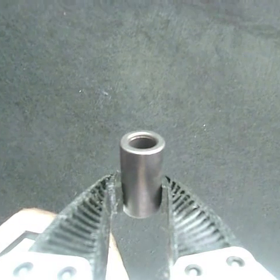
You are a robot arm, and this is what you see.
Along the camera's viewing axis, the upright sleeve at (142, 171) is 11 cm out.
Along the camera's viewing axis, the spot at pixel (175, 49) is 23 cm out.
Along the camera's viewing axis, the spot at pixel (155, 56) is 23 cm out.
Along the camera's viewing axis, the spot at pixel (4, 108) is 21 cm out.
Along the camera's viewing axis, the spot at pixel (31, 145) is 21 cm out.
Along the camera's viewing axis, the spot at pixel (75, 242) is 9 cm out.
